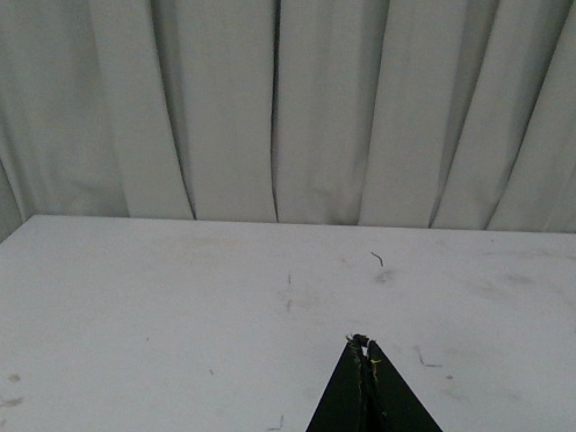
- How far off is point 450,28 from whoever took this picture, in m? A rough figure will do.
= 0.50
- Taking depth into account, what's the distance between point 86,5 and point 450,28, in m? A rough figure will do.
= 0.40
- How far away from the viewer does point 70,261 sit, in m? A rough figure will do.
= 0.60
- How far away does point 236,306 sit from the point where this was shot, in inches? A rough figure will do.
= 21
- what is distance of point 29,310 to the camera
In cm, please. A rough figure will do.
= 52
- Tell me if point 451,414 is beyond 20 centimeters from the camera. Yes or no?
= Yes.
